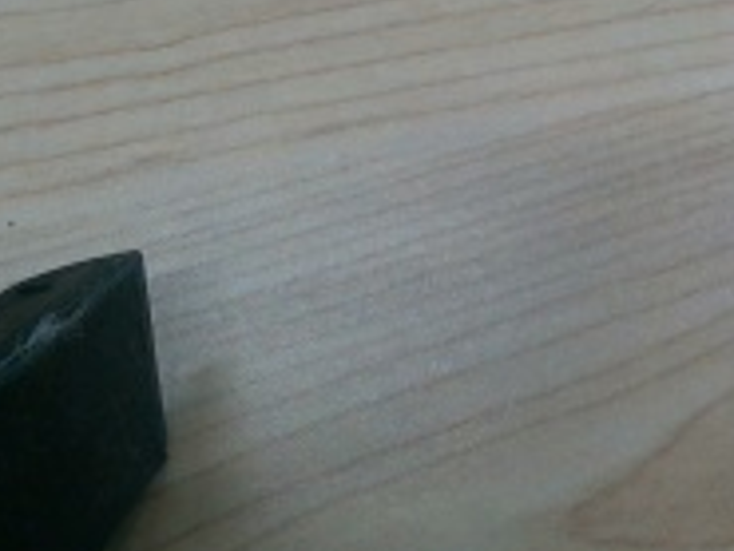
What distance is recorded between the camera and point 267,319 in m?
0.107

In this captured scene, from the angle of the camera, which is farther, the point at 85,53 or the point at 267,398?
the point at 85,53

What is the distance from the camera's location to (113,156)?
0.119m

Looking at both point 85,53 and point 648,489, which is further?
point 85,53

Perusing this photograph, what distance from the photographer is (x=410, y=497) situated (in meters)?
0.096

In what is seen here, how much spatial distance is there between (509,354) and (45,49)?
7.9cm

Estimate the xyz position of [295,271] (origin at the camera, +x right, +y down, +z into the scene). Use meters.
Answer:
(-0.008, -0.001, 0.109)

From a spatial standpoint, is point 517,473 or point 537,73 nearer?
point 517,473

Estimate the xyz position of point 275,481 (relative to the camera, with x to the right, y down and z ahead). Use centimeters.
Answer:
(-1.0, 2.3, 9.9)

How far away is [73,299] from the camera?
0.077m

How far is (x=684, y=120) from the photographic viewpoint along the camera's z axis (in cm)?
11.0

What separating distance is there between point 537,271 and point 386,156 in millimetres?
26

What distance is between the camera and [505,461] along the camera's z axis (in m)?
0.096

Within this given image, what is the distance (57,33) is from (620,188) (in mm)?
82

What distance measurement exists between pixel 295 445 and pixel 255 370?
0.010m

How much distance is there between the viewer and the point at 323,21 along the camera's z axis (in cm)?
12.4

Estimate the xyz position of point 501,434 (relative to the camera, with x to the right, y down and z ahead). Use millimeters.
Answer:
(16, 18, 97)

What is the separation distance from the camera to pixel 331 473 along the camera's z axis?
0.323 feet

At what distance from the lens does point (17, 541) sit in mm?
68

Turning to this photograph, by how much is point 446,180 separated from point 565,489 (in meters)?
0.042
